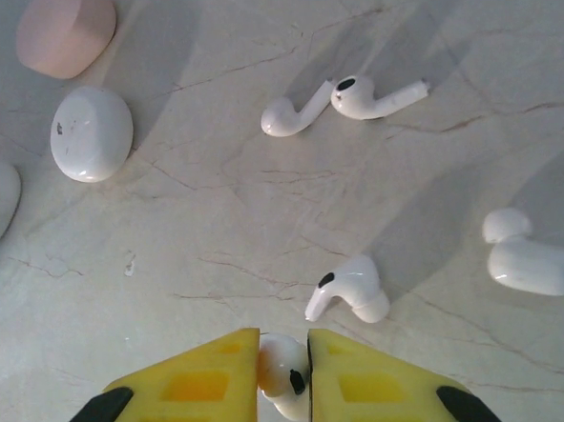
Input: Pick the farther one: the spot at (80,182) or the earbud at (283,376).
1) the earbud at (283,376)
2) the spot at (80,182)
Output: 2) the spot at (80,182)
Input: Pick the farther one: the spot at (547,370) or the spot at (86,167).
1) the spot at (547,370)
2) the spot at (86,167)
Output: 2) the spot at (86,167)
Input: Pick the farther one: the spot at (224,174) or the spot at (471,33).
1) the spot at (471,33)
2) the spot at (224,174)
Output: 2) the spot at (224,174)
